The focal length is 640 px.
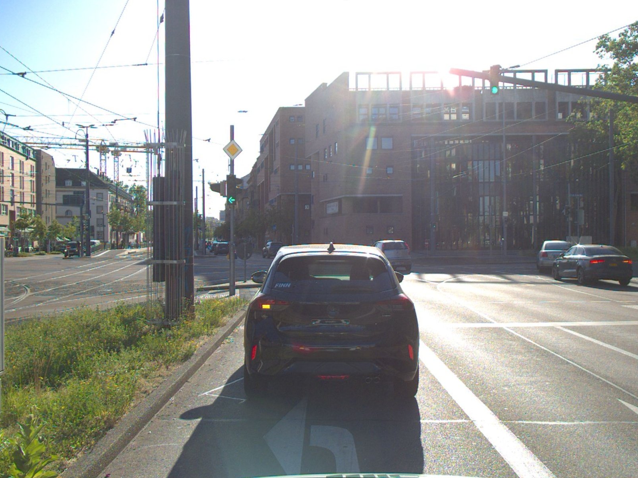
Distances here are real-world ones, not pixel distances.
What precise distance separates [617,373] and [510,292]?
11326 mm

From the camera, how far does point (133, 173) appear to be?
127ft

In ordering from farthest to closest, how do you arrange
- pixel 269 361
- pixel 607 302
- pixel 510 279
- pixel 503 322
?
pixel 510 279 → pixel 607 302 → pixel 503 322 → pixel 269 361

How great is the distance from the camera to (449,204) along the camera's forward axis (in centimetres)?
7252

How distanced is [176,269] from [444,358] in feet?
14.9

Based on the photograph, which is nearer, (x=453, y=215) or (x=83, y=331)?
(x=83, y=331)

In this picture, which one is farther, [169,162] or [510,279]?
[510,279]

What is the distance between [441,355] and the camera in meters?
8.55

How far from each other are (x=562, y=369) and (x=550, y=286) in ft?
48.1

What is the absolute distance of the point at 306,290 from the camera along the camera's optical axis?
19.2 ft

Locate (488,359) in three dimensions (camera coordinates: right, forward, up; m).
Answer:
(2.17, 8.19, -1.48)

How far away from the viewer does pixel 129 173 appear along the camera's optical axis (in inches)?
1538

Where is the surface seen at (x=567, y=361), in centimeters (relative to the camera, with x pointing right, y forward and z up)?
(317, 812, -149)

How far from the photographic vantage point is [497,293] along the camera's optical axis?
1842 centimetres

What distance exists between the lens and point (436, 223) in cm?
6640

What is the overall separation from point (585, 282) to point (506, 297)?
24.8 feet

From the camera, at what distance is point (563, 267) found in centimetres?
2516

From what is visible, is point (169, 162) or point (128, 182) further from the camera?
point (128, 182)

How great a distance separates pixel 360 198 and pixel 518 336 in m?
69.1

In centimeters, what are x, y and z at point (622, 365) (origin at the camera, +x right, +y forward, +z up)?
(375, 785, -150)

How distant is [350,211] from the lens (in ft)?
250

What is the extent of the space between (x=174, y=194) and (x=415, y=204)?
216 ft

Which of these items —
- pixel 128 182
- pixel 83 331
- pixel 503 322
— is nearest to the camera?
pixel 83 331
